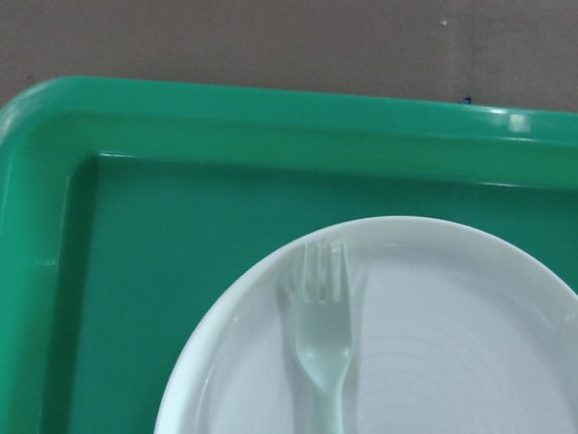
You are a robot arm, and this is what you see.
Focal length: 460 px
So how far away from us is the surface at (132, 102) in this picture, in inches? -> Approximately 6.5 in
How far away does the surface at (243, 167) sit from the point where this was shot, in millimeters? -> Approximately 193 mm
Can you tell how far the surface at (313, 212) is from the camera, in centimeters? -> Approximately 19.3 cm
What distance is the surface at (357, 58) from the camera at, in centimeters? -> Approximately 20.4 cm
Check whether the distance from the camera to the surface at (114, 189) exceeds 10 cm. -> Yes
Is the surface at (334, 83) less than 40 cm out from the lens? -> Yes
